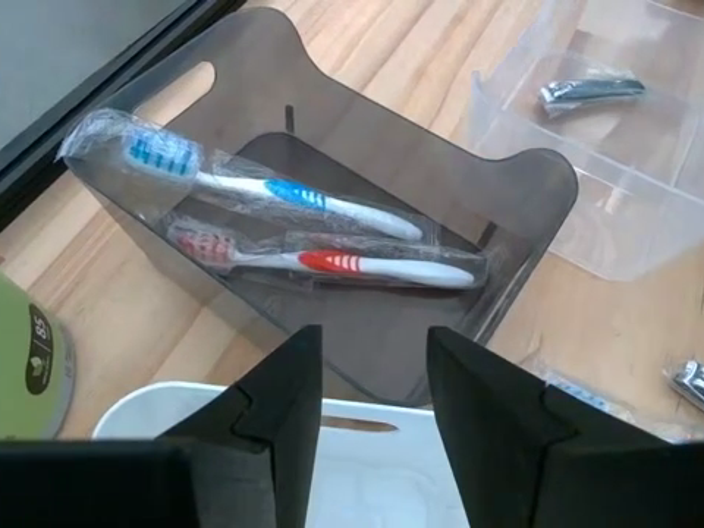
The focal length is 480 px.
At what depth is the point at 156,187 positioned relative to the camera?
21.5 cm

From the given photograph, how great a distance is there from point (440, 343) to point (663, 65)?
15.05 inches

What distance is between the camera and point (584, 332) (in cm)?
24.9

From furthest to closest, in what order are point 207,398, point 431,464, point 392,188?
point 392,188 > point 431,464 > point 207,398

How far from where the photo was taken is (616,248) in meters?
0.25

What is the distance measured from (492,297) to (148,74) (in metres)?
0.20

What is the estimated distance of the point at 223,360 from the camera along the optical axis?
0.766ft

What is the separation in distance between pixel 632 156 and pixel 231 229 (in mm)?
260

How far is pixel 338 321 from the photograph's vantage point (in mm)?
239

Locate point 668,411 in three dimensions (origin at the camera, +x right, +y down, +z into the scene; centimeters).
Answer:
(15.1, 7.1, 23.1)

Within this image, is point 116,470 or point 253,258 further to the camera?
point 253,258

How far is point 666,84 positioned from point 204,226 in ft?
1.13

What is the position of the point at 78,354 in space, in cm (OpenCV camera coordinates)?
(-13.7, 4.5, 23.1)

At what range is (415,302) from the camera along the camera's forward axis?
0.821 feet

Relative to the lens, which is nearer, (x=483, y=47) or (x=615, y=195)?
(x=615, y=195)

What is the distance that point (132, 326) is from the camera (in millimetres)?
240

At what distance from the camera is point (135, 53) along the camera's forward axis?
0.32m
